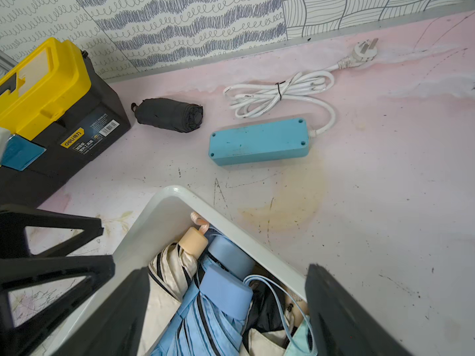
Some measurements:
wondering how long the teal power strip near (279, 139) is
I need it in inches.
Roughly 6.3in
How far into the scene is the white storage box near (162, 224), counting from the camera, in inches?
Roughly 9.9in
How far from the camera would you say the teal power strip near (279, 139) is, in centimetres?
Roughly 33.9cm
